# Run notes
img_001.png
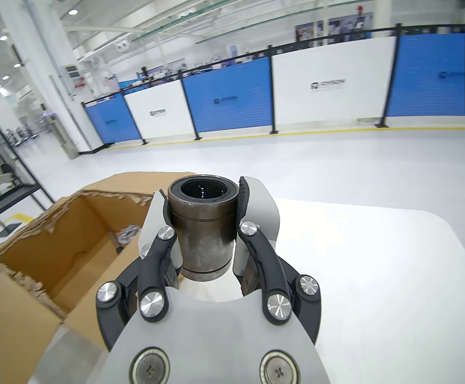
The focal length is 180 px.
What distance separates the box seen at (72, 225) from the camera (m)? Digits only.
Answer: 0.4
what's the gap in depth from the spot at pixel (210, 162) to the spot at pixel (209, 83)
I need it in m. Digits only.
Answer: 0.4
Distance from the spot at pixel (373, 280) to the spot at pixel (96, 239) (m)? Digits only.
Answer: 0.7
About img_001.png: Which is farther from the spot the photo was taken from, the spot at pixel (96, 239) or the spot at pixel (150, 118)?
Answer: spot at pixel (150, 118)
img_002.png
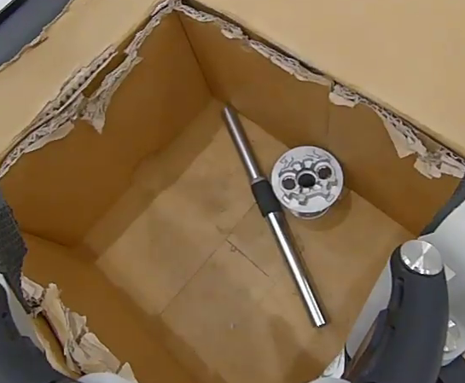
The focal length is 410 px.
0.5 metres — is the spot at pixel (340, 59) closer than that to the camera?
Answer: yes
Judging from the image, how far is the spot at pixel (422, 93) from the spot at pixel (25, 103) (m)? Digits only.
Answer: 0.3
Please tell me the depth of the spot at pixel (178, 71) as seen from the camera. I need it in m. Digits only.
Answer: 0.4
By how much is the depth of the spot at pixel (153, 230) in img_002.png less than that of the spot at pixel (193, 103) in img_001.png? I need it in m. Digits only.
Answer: 2.6
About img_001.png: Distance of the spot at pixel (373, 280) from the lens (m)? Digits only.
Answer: 0.3
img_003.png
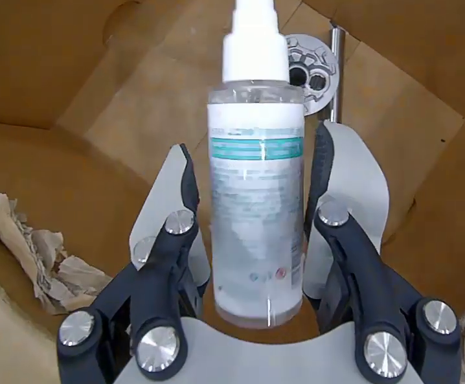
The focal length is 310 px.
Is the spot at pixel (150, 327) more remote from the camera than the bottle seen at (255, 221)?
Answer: no
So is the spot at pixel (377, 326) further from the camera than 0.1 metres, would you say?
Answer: no
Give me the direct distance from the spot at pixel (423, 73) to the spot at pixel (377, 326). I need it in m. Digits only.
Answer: 0.2
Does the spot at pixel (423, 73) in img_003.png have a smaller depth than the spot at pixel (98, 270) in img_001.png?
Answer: yes
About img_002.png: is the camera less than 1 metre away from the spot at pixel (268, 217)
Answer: yes
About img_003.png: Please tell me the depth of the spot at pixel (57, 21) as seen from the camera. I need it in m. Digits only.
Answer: 0.2
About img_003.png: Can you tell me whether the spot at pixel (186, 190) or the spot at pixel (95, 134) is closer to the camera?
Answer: spot at pixel (186, 190)
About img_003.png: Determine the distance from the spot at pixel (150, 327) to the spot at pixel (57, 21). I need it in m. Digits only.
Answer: 0.2
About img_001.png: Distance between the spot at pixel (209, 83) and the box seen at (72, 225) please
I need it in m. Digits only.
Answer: 2.9
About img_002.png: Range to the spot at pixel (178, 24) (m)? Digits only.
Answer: 0.3
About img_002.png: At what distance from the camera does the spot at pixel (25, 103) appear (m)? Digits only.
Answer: 0.3
